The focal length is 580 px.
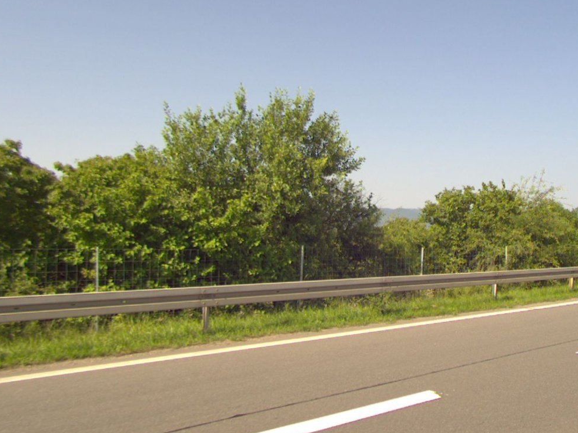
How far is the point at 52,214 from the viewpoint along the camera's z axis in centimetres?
1057

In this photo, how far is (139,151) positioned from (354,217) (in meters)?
5.59

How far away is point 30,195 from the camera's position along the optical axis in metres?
11.4

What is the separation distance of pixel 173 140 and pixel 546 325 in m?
8.06

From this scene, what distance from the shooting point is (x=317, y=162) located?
12604mm

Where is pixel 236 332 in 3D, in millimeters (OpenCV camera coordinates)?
(-831, 1809, 9568)

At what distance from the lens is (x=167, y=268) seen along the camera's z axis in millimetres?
10889

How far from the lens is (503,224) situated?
1859cm

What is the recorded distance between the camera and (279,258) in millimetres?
12561

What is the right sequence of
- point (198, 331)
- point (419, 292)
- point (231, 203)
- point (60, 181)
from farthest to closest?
point (419, 292), point (60, 181), point (231, 203), point (198, 331)

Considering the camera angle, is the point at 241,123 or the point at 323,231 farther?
the point at 323,231

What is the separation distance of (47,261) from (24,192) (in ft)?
4.03

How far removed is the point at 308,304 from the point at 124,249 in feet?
13.5

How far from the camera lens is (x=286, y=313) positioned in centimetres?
1176

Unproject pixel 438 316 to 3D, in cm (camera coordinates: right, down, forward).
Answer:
(312, 200, 1184)

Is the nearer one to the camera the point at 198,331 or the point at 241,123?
the point at 198,331

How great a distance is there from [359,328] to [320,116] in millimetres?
4822

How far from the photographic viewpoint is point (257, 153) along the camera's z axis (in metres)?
13.1

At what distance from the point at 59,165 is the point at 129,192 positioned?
2831 millimetres

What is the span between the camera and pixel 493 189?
2149cm

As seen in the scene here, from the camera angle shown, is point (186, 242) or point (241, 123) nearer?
point (186, 242)

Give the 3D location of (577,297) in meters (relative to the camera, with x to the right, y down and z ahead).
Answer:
(8.02, 2.17, 15.39)

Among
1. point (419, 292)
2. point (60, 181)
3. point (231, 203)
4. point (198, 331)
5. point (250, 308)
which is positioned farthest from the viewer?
point (419, 292)
